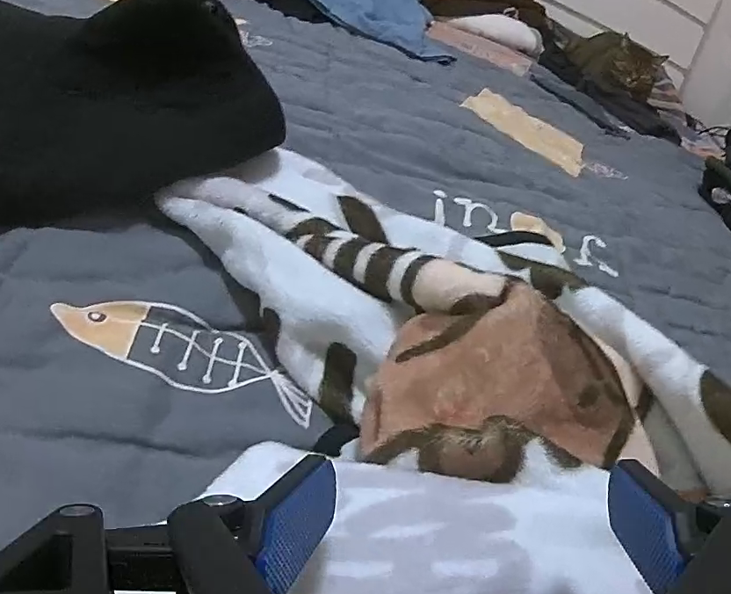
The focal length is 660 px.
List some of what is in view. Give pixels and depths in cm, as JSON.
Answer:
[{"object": "cat", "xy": [617, 61], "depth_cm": 132.7}, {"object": "patterned fleece garment", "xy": [481, 399], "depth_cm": 25.2}]

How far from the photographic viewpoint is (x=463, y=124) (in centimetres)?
78.4

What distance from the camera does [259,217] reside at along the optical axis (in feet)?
1.204

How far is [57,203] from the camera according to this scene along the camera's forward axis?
0.332m

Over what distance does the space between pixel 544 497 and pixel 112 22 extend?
0.370 m

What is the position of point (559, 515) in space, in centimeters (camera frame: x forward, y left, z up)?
(18.6, -5.8, -6.7)

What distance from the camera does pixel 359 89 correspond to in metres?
0.745

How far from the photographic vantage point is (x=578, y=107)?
1140mm

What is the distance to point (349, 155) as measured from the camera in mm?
567

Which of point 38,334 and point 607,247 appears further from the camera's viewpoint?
point 607,247

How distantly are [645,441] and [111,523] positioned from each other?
0.720ft

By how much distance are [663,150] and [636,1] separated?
0.724 meters

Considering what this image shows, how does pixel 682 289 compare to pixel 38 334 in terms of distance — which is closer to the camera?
pixel 38 334

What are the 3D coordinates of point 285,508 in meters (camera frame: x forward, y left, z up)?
(0.111, 0.015, -0.037)

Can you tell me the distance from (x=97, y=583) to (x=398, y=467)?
140mm

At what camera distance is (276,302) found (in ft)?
1.064

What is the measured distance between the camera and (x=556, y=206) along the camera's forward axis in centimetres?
65.6

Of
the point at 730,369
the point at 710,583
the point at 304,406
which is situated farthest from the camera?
the point at 730,369
